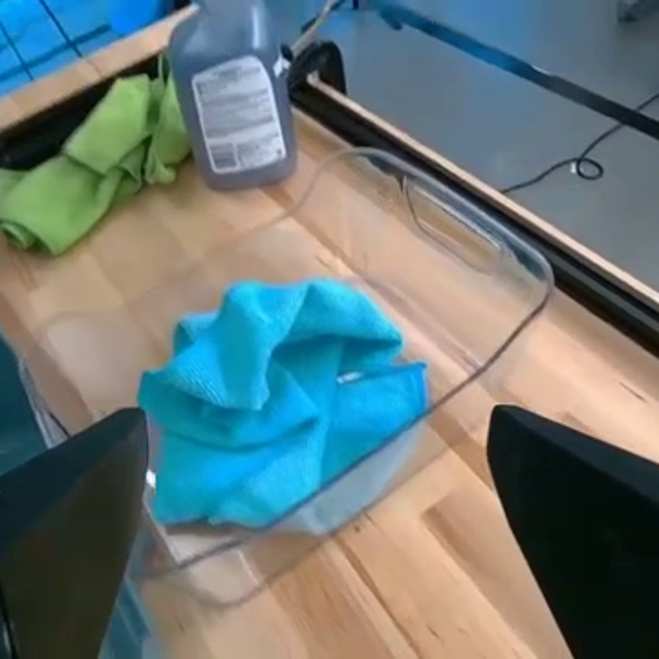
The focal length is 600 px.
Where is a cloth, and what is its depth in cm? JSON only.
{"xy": [121, 154], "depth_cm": 54.0}
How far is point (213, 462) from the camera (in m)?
0.35
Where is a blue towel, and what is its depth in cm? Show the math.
Location: (284, 394)
Edge pixels: (157, 471), (381, 313)
Span in pixels = sqrt((381 - 157)^2 + (471 - 313)^2) = 274 px
Actual span: about 17.1 cm
Distance from the camera = focal length * actual span / span in pixels = 600 * 17.1 / 274 = 37.4 cm
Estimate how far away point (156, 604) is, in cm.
33.4
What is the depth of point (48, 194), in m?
0.54
